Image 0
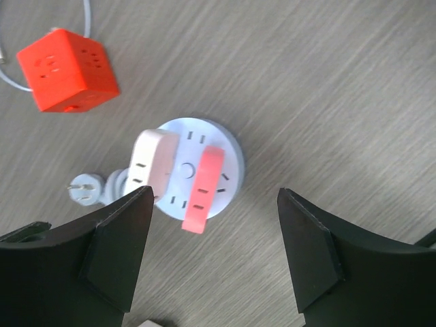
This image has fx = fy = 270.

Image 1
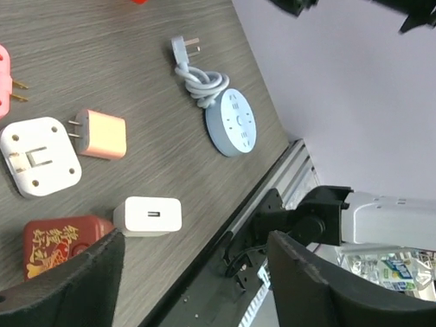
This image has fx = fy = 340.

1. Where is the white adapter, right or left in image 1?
Left
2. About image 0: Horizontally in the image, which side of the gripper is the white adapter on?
Left
